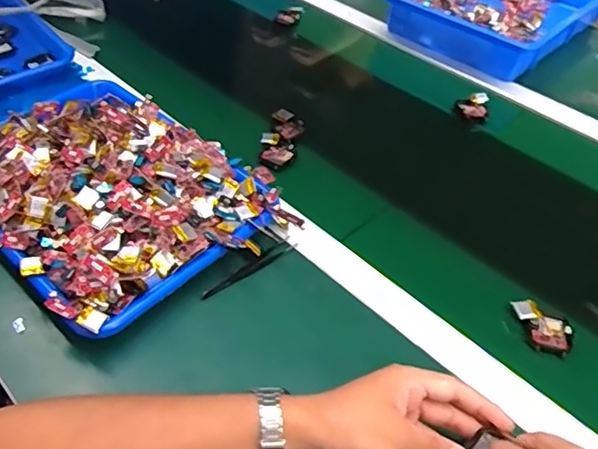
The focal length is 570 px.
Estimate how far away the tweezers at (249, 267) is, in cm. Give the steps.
Edges: (203, 299), (289, 242)
Physical size across the view ~ 10.3 cm
Size in pixels = sqrt((289 - 203)**2 + (299 - 242)**2) = 103 px
Distance = focal length * physical size / size in pixels = 570 * 10.3 / 103 = 57.0 cm
